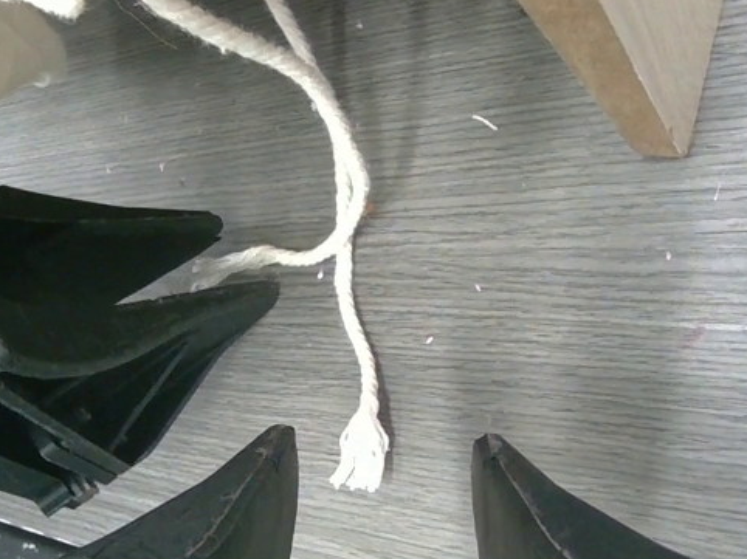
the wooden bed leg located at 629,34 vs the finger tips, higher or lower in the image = higher
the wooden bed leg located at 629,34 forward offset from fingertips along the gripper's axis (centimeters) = 3
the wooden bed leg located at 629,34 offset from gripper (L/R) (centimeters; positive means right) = 4
